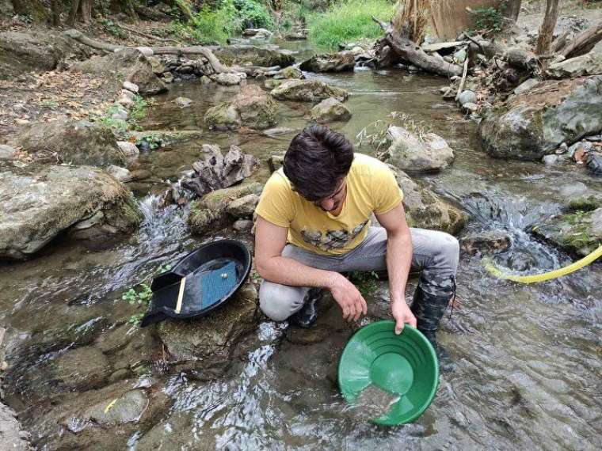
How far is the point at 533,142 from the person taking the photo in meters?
4.69

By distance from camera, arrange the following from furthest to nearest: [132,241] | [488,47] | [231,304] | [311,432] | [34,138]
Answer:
[488,47] > [34,138] > [132,241] > [231,304] > [311,432]

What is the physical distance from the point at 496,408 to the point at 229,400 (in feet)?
4.59

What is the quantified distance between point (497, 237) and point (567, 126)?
2573 millimetres

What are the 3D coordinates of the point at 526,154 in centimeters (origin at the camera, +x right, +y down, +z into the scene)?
(281, -88, 471)

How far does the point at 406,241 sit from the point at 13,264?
310cm

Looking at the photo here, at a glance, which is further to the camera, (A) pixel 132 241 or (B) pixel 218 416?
(A) pixel 132 241

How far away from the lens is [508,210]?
3.77 meters

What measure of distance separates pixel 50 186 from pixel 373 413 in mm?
3244

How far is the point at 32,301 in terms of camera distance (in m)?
2.73

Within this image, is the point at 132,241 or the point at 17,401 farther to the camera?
the point at 132,241

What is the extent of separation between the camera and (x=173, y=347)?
2.19 m

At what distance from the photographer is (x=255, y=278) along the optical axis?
2723 mm

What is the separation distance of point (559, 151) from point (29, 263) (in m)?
5.77

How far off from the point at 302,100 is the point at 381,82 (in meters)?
2.77

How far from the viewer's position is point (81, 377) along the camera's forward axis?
2139 millimetres

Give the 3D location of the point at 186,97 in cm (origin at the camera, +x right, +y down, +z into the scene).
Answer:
(-259, -289, 855)

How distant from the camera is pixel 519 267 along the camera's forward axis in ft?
10.1

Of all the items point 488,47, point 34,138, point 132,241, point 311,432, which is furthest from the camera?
point 488,47

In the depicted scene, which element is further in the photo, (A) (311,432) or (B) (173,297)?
(B) (173,297)

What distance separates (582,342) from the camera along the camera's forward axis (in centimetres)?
231

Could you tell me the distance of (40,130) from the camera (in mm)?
4414

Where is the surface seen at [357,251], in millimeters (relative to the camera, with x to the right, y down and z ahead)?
(333, 152, 2225)
